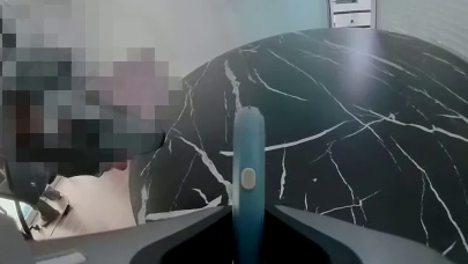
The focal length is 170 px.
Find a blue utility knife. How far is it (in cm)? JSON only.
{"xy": [249, 200], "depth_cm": 8.3}
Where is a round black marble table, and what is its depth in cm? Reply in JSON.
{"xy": [381, 118], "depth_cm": 20.8}
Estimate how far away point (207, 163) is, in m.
0.229
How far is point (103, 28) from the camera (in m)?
1.669
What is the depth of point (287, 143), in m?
0.222
